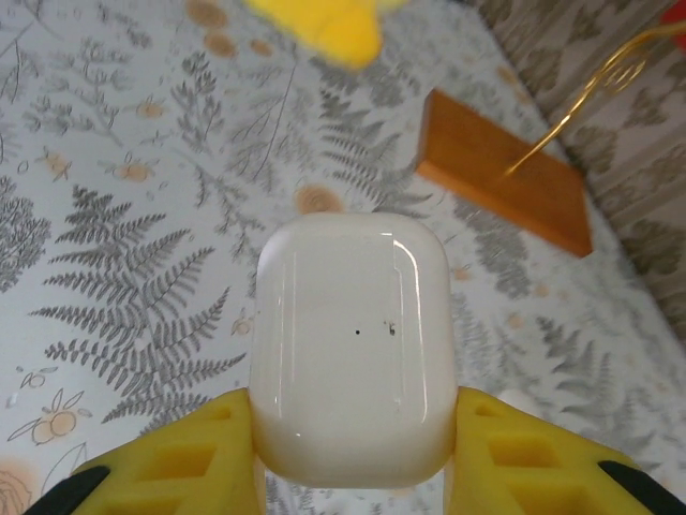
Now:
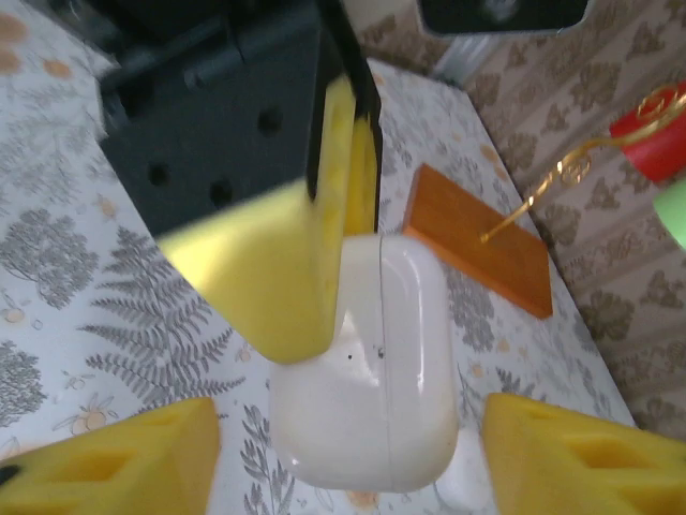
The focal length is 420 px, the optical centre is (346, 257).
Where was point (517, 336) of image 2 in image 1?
[555, 278]
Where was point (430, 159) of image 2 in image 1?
[441, 84]
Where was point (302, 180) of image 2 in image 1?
moved
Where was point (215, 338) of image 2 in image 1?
[206, 309]
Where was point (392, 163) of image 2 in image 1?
[398, 93]
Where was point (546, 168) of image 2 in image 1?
[574, 86]
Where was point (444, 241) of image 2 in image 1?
[466, 176]
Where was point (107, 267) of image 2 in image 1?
[62, 235]
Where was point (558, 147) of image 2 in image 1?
[588, 59]
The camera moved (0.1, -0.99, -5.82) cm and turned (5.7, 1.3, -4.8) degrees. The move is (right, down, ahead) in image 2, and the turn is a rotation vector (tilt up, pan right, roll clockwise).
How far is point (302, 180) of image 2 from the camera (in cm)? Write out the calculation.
Same point in image 1: it moved, so can't triangulate
Depth by eye ≈ 8.0 cm
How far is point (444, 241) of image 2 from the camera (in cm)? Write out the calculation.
Same point in image 1: (466, 176)
Lens distortion: small
Without the rotation = (466, 176) rotated by (-5.7, -1.3, 4.8) degrees = (459, 229)
Disparity in x = 459 − 444 = 15 px
Pixels from centre = 459 − 346 = 113 px
Depth = (focal length × move right − pixels from centre × move ahead) / disparity = (420 × 0.1 − 113 × (-5.82)) / 15 = (42 − (-657.66)) / 15 = 699.66 / 15 = 46.6 cm
